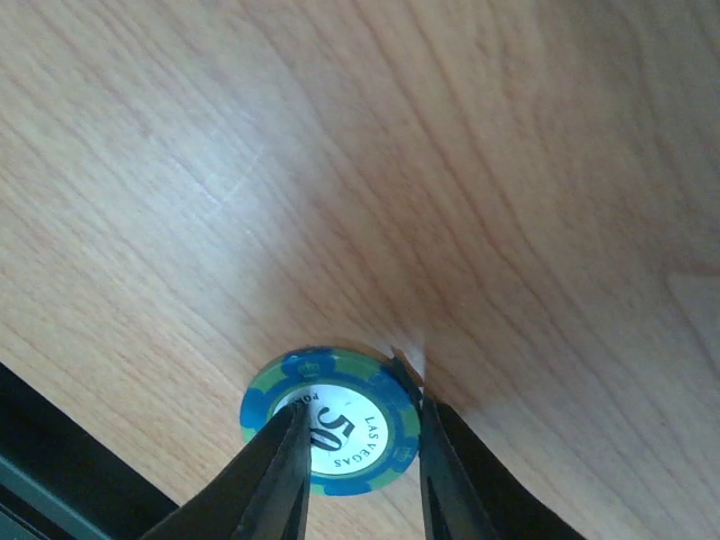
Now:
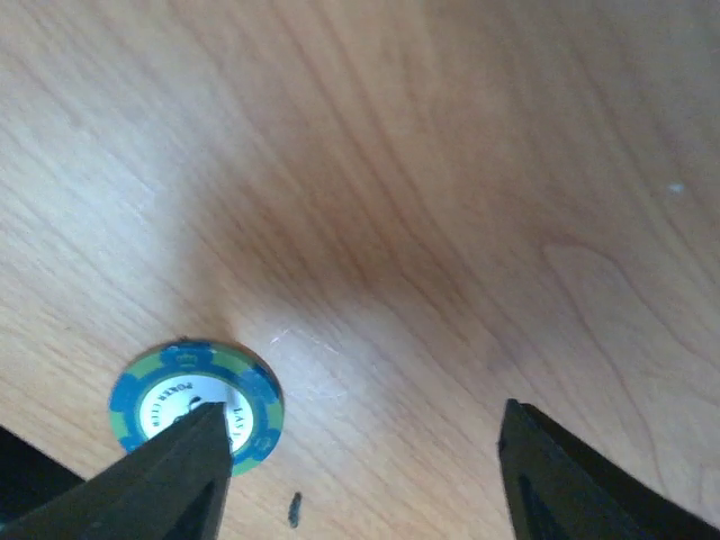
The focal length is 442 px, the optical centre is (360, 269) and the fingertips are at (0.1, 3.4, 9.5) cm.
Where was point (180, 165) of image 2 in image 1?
[247, 174]
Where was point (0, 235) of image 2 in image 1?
[76, 243]
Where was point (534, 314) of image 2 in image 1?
[649, 355]
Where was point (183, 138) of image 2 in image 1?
[251, 146]
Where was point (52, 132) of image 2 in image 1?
[123, 141]
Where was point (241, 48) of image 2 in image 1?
[314, 46]
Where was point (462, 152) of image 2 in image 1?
[569, 160]
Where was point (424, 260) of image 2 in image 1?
[516, 287]
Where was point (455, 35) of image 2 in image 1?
[567, 20]
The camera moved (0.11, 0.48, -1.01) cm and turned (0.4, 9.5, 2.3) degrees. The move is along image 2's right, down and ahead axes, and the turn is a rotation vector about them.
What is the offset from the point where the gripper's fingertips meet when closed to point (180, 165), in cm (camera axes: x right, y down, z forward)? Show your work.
Match in image 1: (247, 174)
Lens distortion: small
Corrected for the turn = (247, 174) rotated by (-0.4, -9.5, -2.3) degrees = (161, 178)
Disparity in x = 161 - 180 = -19 px
Pixels from centre = 161 - 360 = -199 px
Depth = (focal length · move right - pixels from centre · move ahead) / disparity = (442 · 0.11 - (-199) · (-1.01)) / (-19) = (48.62 - 200.99) / (-19) = -152.37 / (-19) = 8.0 cm
Right of the camera = (x - centre x) · depth / focal length = (180 - 360) · 8.0 / 442 = -3.3 cm
Down from the camera = (y - centre y) · depth / focal length = (165 - 269) · 8.0 / 442 = -1.9 cm
Offset = (right, down, depth) - fingertips = (-3.3, -1.9, 8.0) - (0.1, 3.4, 9.5) = (-3.4, -5.3, -1.5) cm
If I closed now, would that point be between the fingertips? no
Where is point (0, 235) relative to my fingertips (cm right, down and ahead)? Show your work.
Match in image 1: (76, 243)
Lens distortion: small
Corrected for the turn = (76, 243) rotated by (-0.4, -9.5, -2.3) degrees = (-42, 257)
Disparity in x = -42 - 0 = -42 px
Pixels from centre = -42 - 360 = -402 px
Depth = (focal length · move right - pixels from centre · move ahead) / disparity = (442 · 0.11 - (-402) · (-1.01)) / (-42) = (48.62 - 406.02) / (-42) = -357.4 / (-42) = 8.5 cm
Right of the camera = (x - centre x) · depth / focal length = (0 - 360) · 8.5 / 442 = -6.9 cm
Down from the camera = (y - centre y) · depth / focal length = (235 - 269) · 8.5 / 442 = -0.7 cm
Offset = (right, down, depth) - fingertips = (-6.9, -0.7, 8.5) - (0.1, 3.4, 9.5) = (-7.0, -4.1, -1.0) cm
If I closed now, would that point be between the fingertips? no
